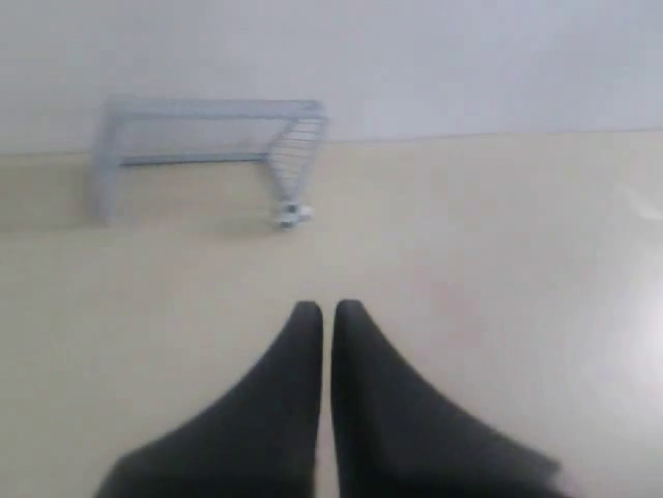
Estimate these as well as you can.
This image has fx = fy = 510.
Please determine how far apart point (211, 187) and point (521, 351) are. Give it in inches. approximately 14.8 inches
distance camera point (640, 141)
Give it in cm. approximately 105.7 centimeters
